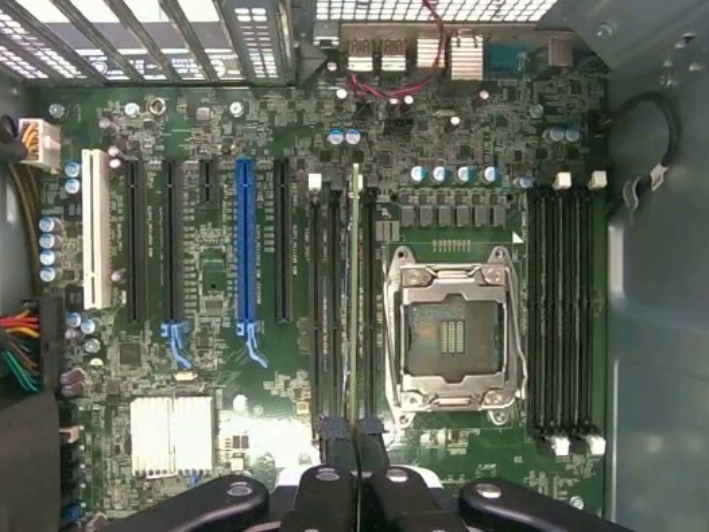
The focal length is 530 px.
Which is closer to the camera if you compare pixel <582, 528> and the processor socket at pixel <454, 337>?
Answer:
Pixel <582, 528>.
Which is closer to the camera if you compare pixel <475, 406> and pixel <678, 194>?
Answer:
Pixel <678, 194>.
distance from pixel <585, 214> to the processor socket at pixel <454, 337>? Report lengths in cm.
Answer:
10.3 cm.
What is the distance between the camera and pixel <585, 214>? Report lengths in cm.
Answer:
30.9 cm.
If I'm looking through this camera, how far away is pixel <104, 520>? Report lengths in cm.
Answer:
29.3 cm.
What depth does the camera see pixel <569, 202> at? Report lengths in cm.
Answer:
30.7 cm.
